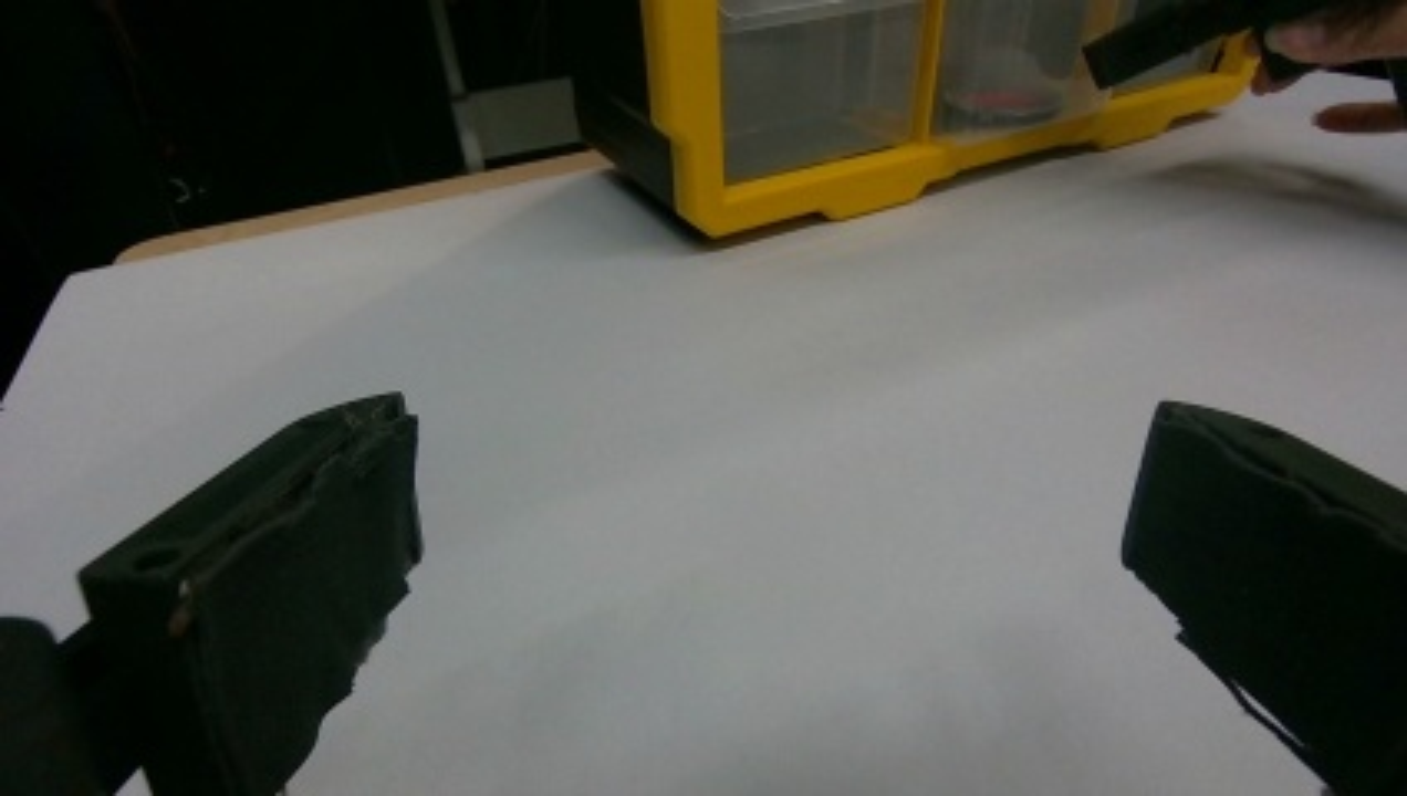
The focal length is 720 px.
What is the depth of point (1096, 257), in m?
0.31
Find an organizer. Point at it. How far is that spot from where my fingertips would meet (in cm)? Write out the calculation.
Where the fingertips would meet: pixel (764, 446), depth ≈ 11.4 cm
Organizer: pixel (778, 107), depth ≈ 32.2 cm
Forward = object depth - fingertip depth = 32.2 - 11.4 = 20.8 cm
Right of the fingertips ≈ 2.4 cm
Down from the fingertips ≈ -13.8 cm
Distance = √(forward² + right² + down²) = √(20.8² + 2.4² + (-13.8)²) = 25.1 cm
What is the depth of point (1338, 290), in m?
0.28
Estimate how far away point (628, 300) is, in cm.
30.0
